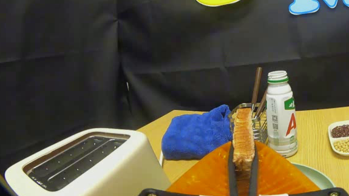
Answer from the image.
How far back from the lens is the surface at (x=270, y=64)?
24.9 inches
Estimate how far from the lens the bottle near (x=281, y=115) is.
12.9 inches
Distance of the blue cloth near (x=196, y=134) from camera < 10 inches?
nope
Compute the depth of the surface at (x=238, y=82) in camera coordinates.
28.7 inches
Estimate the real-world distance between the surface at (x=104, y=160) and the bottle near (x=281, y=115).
12.0 inches
